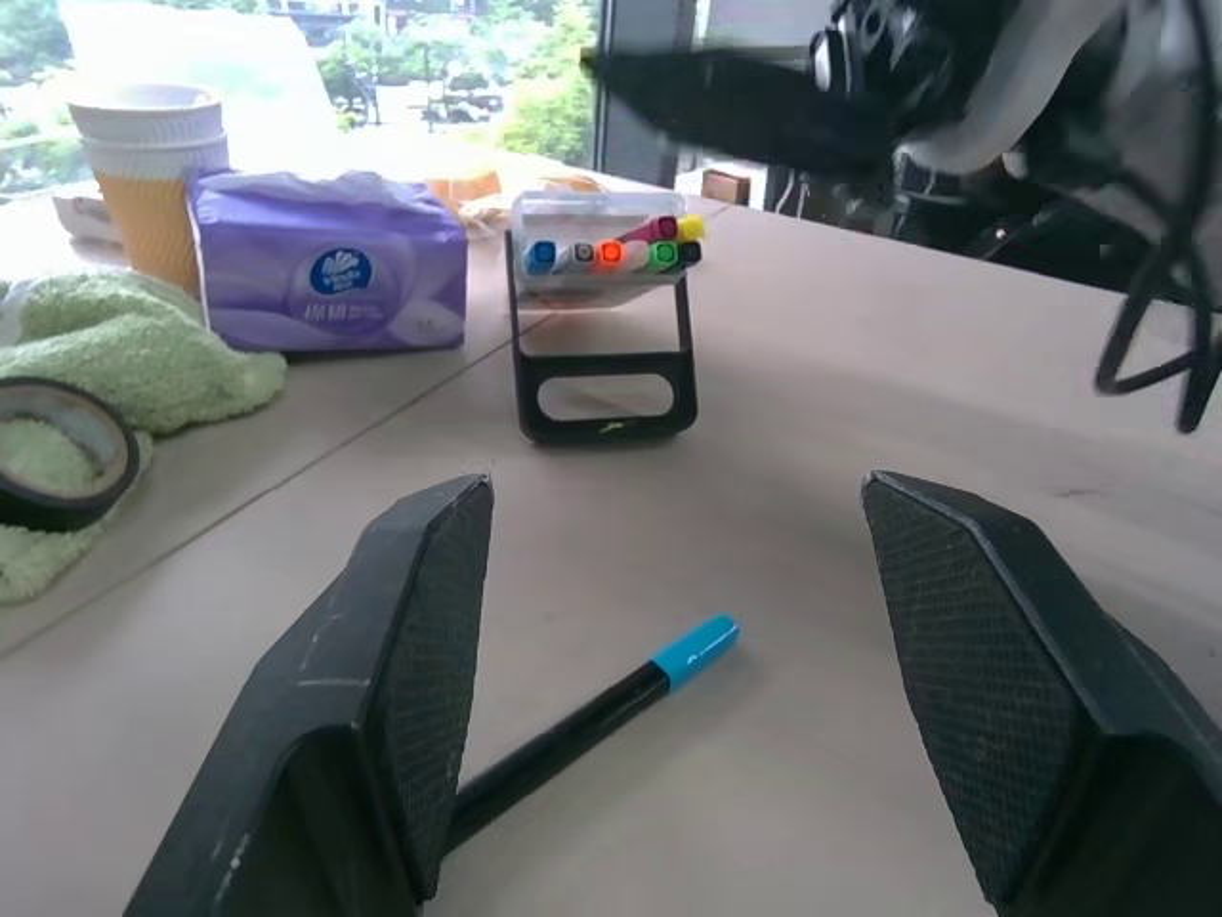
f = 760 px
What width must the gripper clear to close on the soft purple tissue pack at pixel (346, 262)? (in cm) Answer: 7.8 centimetres
